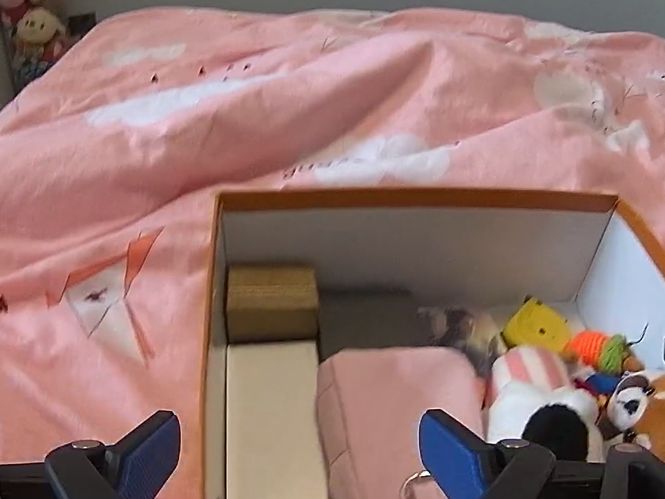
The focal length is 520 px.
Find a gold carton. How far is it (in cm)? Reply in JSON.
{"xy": [271, 300], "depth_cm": 33.5}
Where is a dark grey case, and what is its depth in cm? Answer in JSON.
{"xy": [369, 313], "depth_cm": 36.1}
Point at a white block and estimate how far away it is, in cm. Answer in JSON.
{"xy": [271, 444], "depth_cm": 29.5}
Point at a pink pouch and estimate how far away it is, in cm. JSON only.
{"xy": [389, 423], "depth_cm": 26.4}
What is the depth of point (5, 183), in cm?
42.3
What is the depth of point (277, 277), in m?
0.35
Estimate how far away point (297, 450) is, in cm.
29.1
